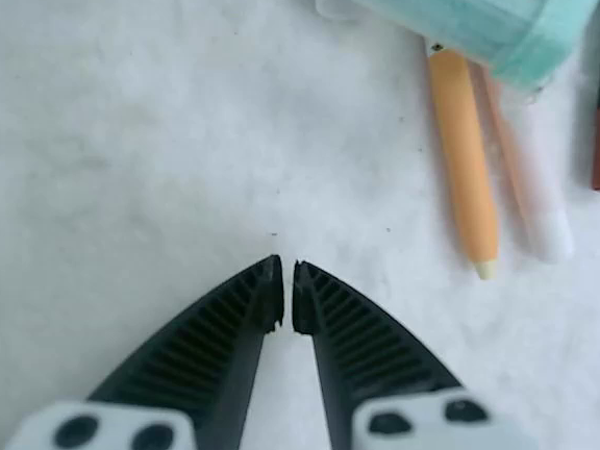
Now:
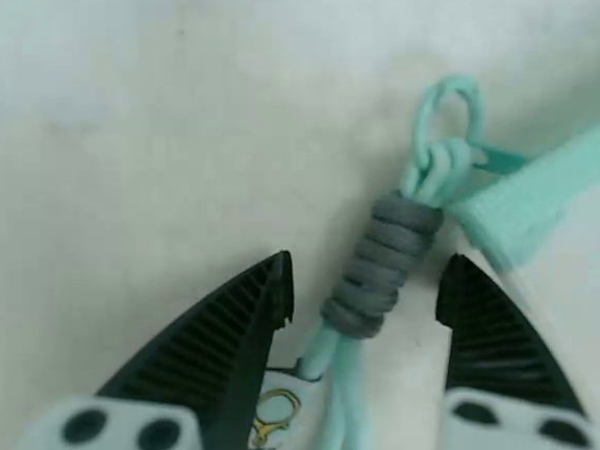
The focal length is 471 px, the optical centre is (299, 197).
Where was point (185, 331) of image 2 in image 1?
on the gripper
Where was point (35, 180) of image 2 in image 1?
out of view
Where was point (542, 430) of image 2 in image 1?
on the gripper
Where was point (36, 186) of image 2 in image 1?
out of view
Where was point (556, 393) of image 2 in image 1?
on the gripper
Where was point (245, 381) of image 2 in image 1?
on the gripper
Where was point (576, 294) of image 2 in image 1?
out of view
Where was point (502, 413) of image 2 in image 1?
on the gripper
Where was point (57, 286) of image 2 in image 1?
out of view
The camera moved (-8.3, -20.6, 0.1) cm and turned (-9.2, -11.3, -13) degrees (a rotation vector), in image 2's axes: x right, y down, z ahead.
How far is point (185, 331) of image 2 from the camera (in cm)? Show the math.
Same point in image 1: it moves with the camera, so can't triangulate
Depth ≈ 10.0 cm
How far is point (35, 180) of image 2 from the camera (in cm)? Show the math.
Same point in image 1: out of view, so can't triangulate
Depth ≈ 16.4 cm
